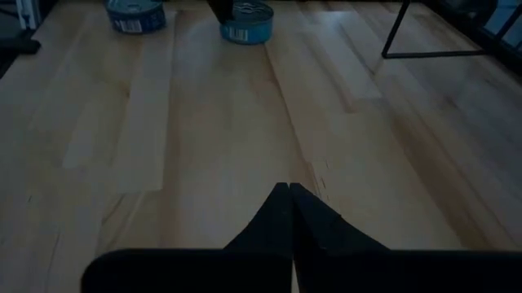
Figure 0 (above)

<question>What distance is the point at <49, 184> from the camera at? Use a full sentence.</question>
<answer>Relative to the camera, the point at <49, 184> sits at a depth of 0.229 m.</answer>
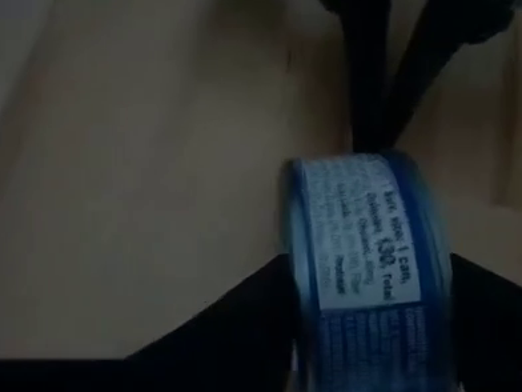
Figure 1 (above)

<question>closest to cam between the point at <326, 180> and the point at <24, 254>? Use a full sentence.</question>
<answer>Of the point at <326, 180> and the point at <24, 254>, the one in front from the camera's view is the point at <326, 180>.</answer>
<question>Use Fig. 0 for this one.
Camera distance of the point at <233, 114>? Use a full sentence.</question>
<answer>The distance from the camera to the point at <233, 114> is 0.306 m.</answer>
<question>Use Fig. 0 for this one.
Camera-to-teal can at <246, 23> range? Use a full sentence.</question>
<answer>In camera coordinates, the teal can at <246, 23> has a depth of 0.389 m.</answer>
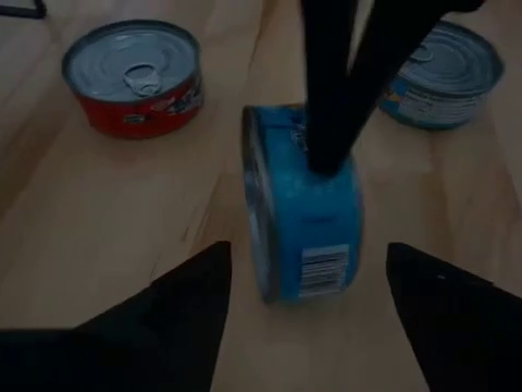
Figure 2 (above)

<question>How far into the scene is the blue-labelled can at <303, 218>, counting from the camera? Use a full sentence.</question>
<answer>The estimated depth of the blue-labelled can at <303, 218> from the camera is 0.110 m.</answer>
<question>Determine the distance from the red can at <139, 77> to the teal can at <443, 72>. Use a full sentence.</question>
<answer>distance from the red can at <139, 77> to the teal can at <443, 72> is roughly 0.198 m</answer>
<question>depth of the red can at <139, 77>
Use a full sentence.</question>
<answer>Seen from the camera, the red can at <139, 77> lies at a depth of 0.223 m.</answer>
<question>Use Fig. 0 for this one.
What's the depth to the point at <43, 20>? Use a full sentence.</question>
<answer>The camera is separated from the point at <43, 20> by 0.410 m.</answer>
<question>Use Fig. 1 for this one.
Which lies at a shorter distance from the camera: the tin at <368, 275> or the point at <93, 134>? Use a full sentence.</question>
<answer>Between the point at <93, 134> and the tin at <368, 275>, the nearer to the camera turns out to be the tin at <368, 275>.</answer>
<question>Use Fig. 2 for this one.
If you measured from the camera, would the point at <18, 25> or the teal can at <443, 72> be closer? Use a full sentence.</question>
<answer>In the depth comparison of the point at <18, 25> and the teal can at <443, 72>, the closer one is the teal can at <443, 72>.</answer>
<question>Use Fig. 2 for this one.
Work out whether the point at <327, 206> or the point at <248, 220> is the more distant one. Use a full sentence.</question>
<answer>Between the point at <327, 206> and the point at <248, 220>, the one lying at greater depth is the point at <248, 220>.</answer>
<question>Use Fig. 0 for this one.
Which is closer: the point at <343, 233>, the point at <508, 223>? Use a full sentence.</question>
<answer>Comparing how far the point at <343, 233> and the point at <508, 223> are from the camera, the nearer is the point at <343, 233>.</answer>
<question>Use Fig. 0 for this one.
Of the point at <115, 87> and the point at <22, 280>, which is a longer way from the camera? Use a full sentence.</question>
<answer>From the camera's viewpoint, the farther of the point at <115, 87> and the point at <22, 280> is the point at <115, 87>.</answer>
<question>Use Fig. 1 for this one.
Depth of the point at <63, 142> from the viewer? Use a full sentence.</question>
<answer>Looking through the camera, the point at <63, 142> is about 0.189 m away.</answer>
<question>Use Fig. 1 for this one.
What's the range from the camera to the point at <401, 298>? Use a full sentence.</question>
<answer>The distance between the lens and the point at <401, 298> is 0.084 m.</answer>
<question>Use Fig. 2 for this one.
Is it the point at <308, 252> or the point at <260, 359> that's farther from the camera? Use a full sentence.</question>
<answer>Measured from the camera, the farther of the point at <308, 252> and the point at <260, 359> is the point at <260, 359>.</answer>
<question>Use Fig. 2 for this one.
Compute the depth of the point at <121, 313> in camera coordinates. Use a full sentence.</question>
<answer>The distance from the camera to the point at <121, 313> comes out to 0.064 m.</answer>
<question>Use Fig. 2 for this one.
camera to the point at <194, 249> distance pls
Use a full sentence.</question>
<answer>The distance from the camera to the point at <194, 249> comes out to 0.191 m.</answer>
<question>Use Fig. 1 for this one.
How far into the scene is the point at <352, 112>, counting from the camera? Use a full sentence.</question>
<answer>Looking through the camera, the point at <352, 112> is about 0.166 m away.</answer>
